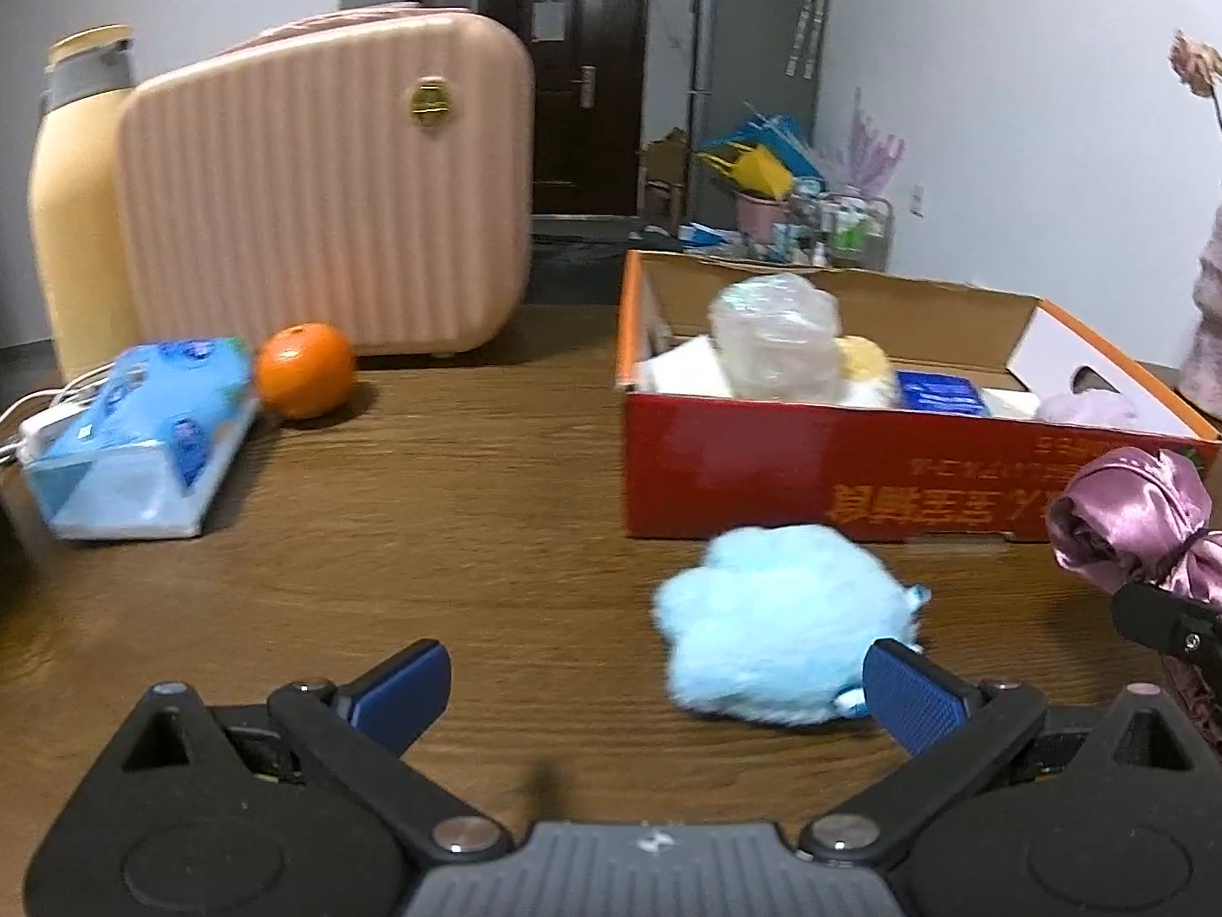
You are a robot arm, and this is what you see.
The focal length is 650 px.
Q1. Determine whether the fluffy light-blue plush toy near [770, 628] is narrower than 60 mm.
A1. no

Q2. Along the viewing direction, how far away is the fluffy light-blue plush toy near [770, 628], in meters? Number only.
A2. 0.196

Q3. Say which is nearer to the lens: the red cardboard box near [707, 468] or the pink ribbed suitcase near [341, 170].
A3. red cardboard box

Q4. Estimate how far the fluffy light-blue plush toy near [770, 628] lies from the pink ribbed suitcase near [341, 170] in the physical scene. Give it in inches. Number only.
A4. 14.1

